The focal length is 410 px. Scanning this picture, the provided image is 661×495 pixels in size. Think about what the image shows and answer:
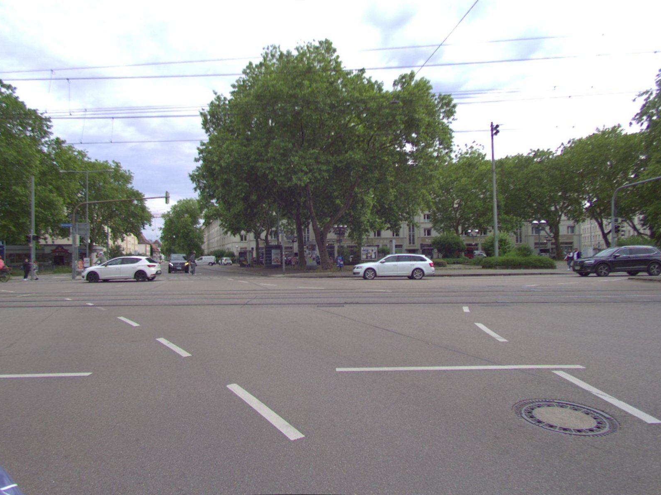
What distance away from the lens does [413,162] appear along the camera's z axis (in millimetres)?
31192

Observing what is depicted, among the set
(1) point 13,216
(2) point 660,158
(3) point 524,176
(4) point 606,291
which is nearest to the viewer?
(4) point 606,291

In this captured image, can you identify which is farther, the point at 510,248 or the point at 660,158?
the point at 660,158

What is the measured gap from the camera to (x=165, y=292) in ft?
53.3

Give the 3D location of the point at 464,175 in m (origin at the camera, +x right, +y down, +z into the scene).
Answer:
(20.44, -10.78, 64.63)

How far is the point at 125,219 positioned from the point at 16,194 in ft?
106

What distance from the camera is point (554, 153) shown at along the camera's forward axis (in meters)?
61.7

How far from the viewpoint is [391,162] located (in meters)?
30.5

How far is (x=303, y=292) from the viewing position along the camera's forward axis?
15.6 metres

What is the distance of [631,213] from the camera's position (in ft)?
185

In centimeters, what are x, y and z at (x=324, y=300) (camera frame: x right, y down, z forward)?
(-18, 151, 1194)

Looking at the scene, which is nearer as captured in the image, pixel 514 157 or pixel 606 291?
pixel 606 291

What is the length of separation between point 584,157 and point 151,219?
218 ft

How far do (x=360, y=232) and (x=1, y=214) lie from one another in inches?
1542

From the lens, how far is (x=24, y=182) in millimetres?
40313

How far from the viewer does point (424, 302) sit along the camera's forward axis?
37.4ft

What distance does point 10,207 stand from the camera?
37.7 metres

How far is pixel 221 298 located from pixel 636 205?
197 feet

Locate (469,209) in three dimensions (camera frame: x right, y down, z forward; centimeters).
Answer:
(2299, -615, 7060)

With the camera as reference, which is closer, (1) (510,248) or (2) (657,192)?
(1) (510,248)

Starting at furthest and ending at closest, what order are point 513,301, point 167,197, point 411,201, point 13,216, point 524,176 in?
point 524,176 > point 13,216 > point 411,201 > point 167,197 > point 513,301

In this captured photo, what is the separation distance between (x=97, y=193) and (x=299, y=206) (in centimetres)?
3777

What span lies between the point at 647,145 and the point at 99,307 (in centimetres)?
6367
